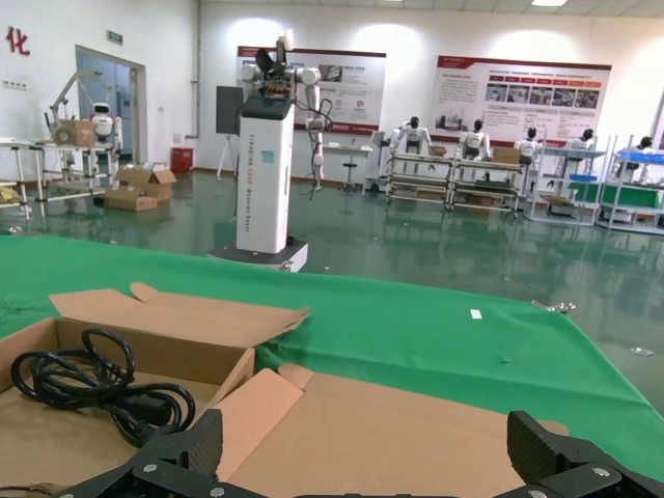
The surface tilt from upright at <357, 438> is 83°.
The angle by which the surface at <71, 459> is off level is 3°.
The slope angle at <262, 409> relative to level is 40°.
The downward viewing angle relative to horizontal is 16°.
